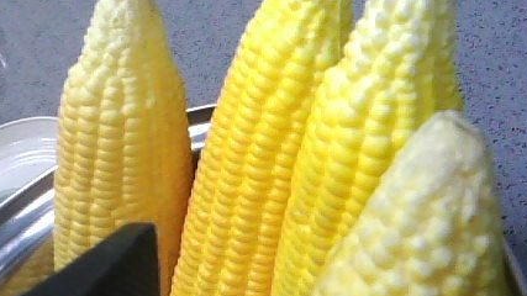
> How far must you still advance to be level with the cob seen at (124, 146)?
8.1 centimeters
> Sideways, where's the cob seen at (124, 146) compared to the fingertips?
left: 7.3 centimeters
